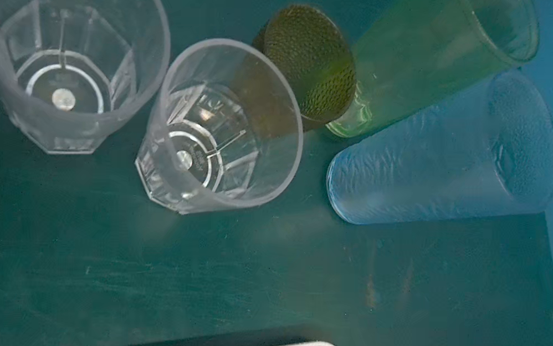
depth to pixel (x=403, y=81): 28.7 cm
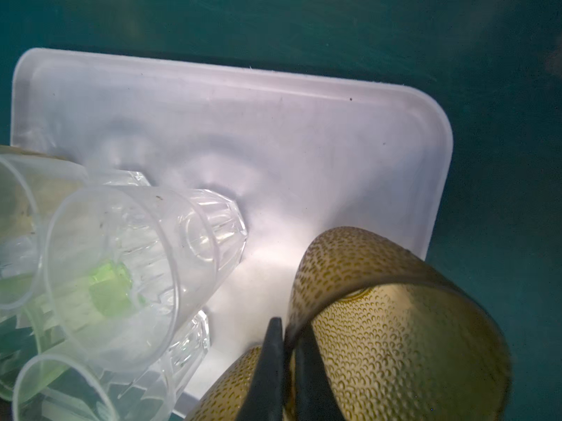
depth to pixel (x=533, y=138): 13.5 cm
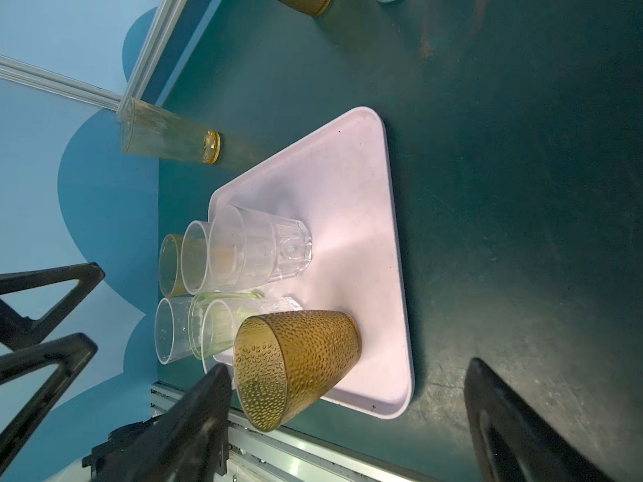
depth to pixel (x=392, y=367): 24.7 cm
